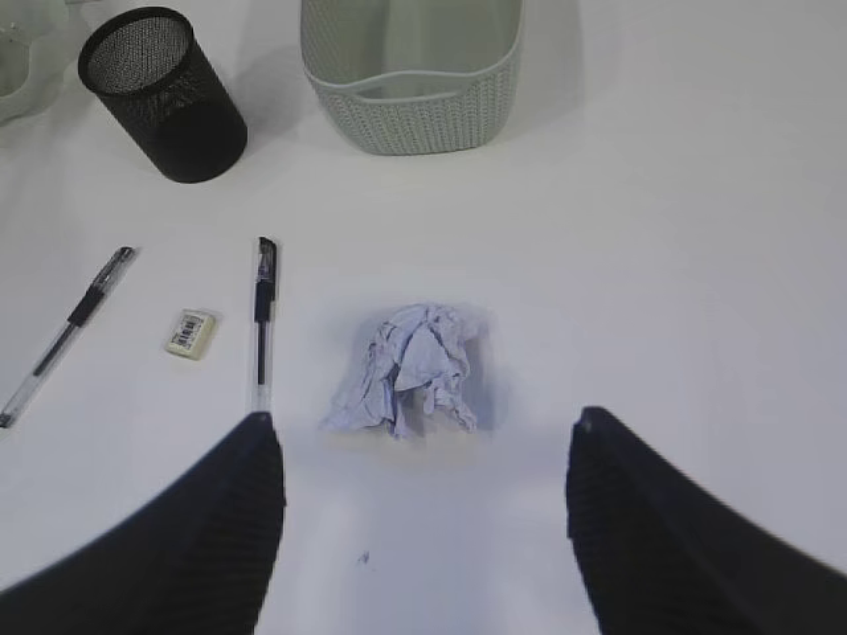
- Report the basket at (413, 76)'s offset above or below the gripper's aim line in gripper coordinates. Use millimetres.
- up 28 millimetres
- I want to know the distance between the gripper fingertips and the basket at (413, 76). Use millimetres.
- 324 millimetres
